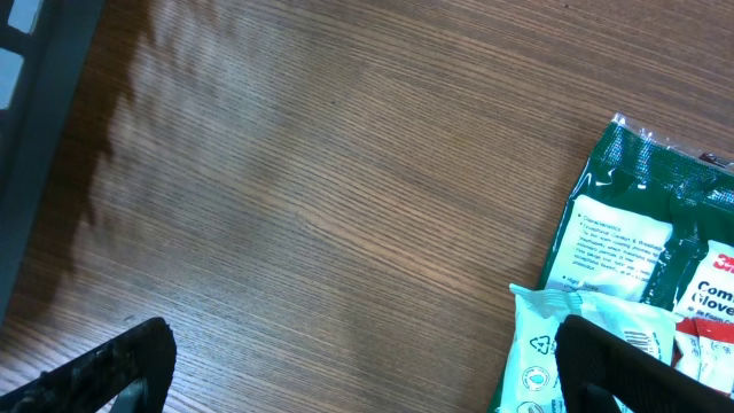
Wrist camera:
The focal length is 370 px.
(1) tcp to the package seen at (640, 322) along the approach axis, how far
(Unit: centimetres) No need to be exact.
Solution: 7 centimeters in the pointing direction.
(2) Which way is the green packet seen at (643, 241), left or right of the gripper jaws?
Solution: I'd say right.
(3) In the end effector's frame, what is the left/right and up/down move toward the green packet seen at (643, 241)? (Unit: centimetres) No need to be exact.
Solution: Move the gripper 15 centimeters to the right and 3 centimeters down.
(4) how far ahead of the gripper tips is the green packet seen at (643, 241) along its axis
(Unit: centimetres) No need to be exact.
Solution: Approximately 10 centimeters.
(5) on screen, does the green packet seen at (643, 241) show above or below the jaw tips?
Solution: The green packet seen at (643, 241) appears above the jaw tips in the picture.
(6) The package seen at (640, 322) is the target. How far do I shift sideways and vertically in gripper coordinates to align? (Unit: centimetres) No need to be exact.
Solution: To center the package seen at (640, 322) on the tool axis, the gripper moves 14 centimeters to the right and 6 centimeters down.
